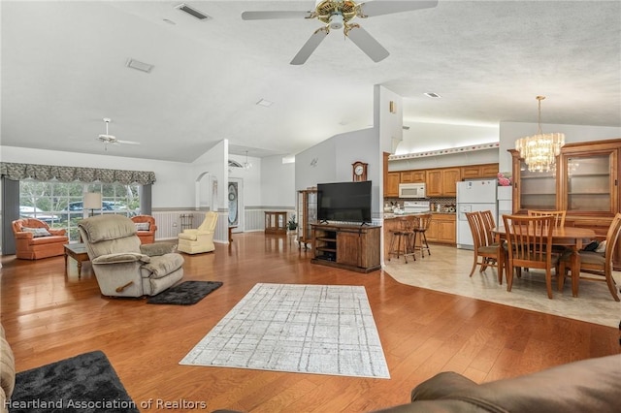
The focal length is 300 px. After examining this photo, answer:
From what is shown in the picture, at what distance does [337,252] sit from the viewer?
5.32m

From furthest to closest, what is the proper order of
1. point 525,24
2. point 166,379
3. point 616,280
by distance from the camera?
1. point 616,280
2. point 525,24
3. point 166,379

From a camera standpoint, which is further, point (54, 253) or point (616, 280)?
point (54, 253)

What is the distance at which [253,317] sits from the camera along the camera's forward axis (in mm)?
3016

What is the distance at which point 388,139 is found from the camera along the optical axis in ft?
17.7

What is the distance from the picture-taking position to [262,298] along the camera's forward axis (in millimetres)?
3602

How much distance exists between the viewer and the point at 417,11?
2.61 metres

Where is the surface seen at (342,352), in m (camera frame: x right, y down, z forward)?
(0.25, 1.14, 2.32)

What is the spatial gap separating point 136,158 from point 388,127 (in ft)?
23.7

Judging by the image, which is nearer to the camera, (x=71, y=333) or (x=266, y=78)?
(x=71, y=333)

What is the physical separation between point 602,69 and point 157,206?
9.83 meters

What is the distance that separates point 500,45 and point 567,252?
2.74 metres

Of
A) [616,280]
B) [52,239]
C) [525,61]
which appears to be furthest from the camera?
[52,239]

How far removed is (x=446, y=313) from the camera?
3.11 m

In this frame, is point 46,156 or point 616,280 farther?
point 46,156

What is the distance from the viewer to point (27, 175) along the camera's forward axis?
6.74m

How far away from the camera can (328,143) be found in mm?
7324

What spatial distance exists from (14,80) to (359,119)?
6.43 metres

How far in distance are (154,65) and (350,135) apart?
11.8 feet

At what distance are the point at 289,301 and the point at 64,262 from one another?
5036 millimetres

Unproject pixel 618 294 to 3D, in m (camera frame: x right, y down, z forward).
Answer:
(3.85, 1.10, 3.71)

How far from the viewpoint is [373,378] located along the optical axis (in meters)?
1.99

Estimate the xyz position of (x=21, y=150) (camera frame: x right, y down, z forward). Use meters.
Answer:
(-6.67, -1.29, 6.86)
